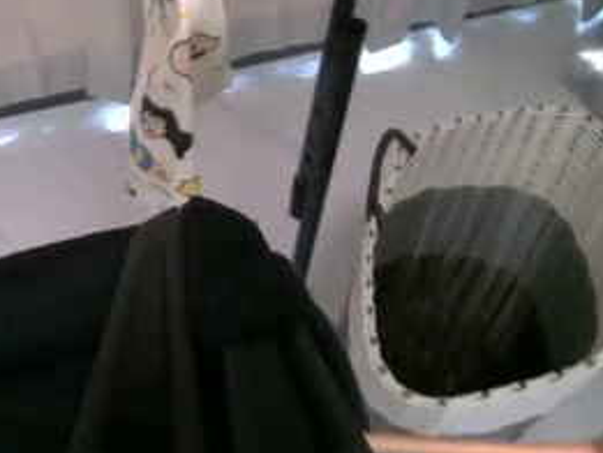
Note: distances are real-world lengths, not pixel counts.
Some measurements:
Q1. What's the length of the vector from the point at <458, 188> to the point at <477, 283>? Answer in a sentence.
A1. The segment joining the point at <458, 188> and the point at <477, 283> has a length of 20 centimeters.

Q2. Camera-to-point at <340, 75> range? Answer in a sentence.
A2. The depth of the point at <340, 75> is 79 centimeters.

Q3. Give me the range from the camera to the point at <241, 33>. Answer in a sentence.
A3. Looking through the camera, the point at <241, 33> is about 174 centimeters away.

